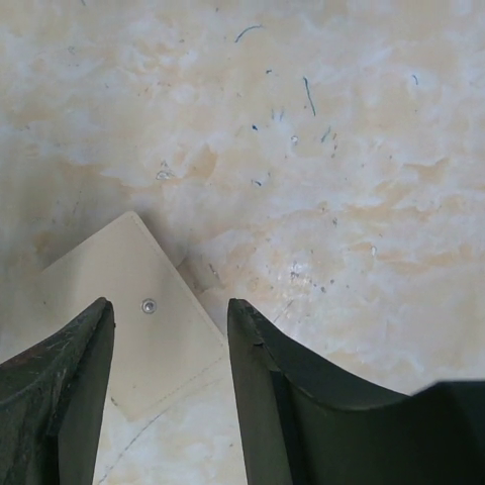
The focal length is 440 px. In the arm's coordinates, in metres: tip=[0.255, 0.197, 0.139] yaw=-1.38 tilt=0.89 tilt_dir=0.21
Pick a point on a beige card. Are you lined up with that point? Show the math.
Beige card: pixel (116, 268)
Spot straight below the gripper: (180, 284)
Error right in the image ~ -0.038 m
Error up in the image ~ 0.009 m
Image right, in the arm's axes = (cos(yaw), sin(yaw)) = (cos(-1.38), sin(-1.38)) = (0.190, -0.982)
Image up, in the arm's axes = (-sin(yaw), cos(yaw)) = (0.982, 0.190)
Move = error right * image right + error up * image up = -0.038 * (0.190, -0.982) + 0.009 * (0.982, 0.190) = (0.002, 0.039) m
New position = tip + move = (0.255, 0.197) + (0.002, 0.039) = (0.257, 0.236) m
Length of the move = sqrt(0.002**2 + 0.039**2) = 0.039 m
Lined up (within 0.02 m)? 0.039 >= 0.02, so no
